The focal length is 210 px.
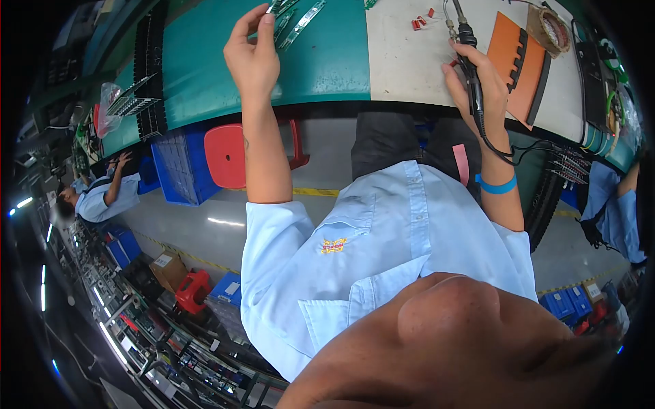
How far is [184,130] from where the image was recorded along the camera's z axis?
2.645 feet

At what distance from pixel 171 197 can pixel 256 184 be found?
1.219 metres

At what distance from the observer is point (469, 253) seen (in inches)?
9.54

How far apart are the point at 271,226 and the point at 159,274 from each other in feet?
8.282

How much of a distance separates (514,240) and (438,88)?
276 millimetres

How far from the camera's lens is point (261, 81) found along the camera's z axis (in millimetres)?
214

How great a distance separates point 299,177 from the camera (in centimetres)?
121.0

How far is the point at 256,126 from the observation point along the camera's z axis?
0.258 meters

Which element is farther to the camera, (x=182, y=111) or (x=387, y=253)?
(x=182, y=111)

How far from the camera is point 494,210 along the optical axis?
29.0 cm

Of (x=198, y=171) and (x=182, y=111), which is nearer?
(x=182, y=111)

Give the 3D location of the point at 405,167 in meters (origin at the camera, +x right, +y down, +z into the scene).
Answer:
(0.145, -0.068, 0.401)

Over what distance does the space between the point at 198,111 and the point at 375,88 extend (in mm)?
363

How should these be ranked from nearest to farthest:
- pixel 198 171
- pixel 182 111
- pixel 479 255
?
pixel 479 255 → pixel 182 111 → pixel 198 171

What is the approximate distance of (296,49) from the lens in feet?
0.879

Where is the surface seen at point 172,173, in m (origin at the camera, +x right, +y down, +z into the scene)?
(-1.021, -0.182, 1.038)

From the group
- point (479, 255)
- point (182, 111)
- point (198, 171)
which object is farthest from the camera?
point (198, 171)

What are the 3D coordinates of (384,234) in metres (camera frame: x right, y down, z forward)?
(0.074, 0.047, 0.295)

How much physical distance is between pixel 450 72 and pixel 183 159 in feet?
3.843

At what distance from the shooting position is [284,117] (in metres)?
1.020

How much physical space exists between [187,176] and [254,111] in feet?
3.089

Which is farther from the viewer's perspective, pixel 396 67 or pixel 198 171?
pixel 198 171

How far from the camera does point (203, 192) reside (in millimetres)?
1070
